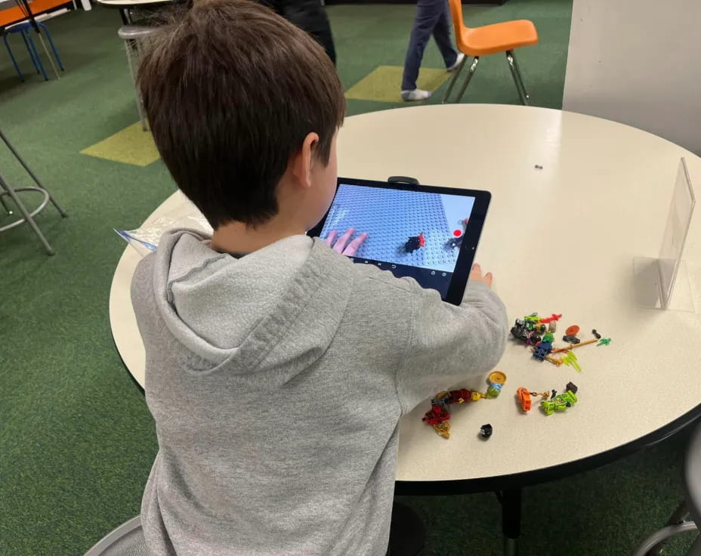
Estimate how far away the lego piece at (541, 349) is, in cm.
79.6
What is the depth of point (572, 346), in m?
0.81
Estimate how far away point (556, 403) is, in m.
0.72
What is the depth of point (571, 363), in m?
0.78
